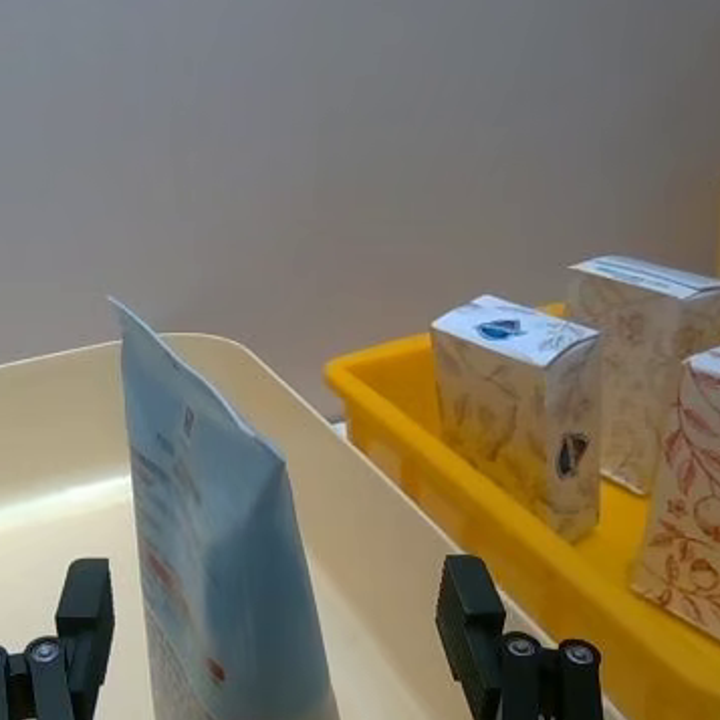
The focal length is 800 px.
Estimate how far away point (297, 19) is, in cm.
37.5
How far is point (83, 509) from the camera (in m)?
0.410
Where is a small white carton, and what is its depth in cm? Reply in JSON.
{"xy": [519, 370], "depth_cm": 29.8}
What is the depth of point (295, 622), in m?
0.146
